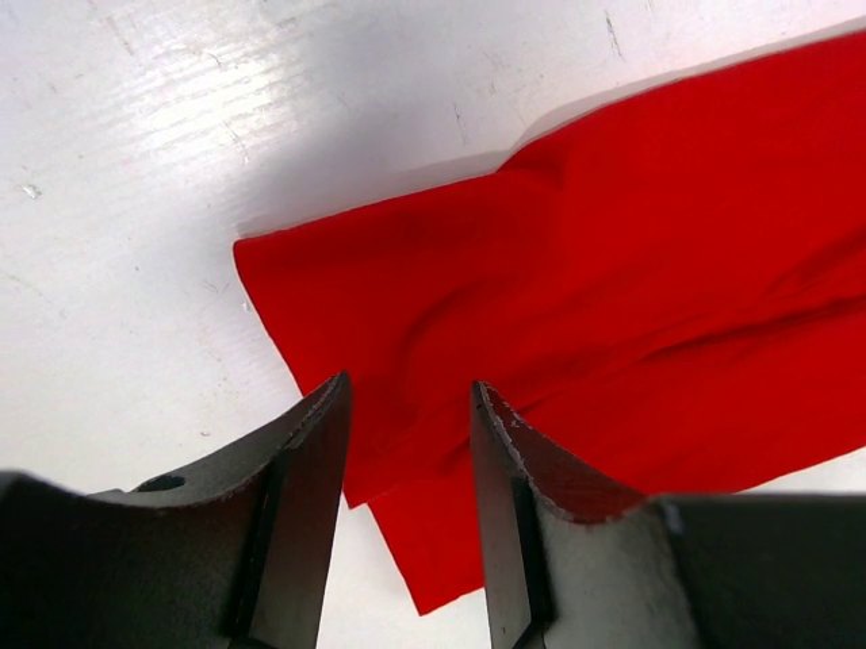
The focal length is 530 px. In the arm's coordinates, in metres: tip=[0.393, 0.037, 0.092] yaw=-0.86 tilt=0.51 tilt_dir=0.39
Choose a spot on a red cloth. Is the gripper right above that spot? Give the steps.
Red cloth: at (609, 244)
Where the gripper would land: (387, 301)
Error right in the picture ≈ 0.094 m
Error up in the picture ≈ 0.021 m
Picture right, in the arm's axes = (cos(yaw), sin(yaw)) = (cos(-0.86), sin(-0.86)) = (0.652, -0.758)
Picture up, in the arm's axes = (-sin(yaw), cos(yaw)) = (0.758, 0.652)
Move = error right × picture right + error up × picture up = 0.094 × (0.652, -0.758) + 0.021 × (0.758, 0.652) = (0.077, -0.058) m
Target = tip + move = (0.393, 0.037) + (0.077, -0.058) = (0.470, -0.021) m
Length of the move = √(0.077² + (-0.058)²) = 0.096 m
Lined up (within 0.02 m)? 0.096 ≥ 0.02, so no
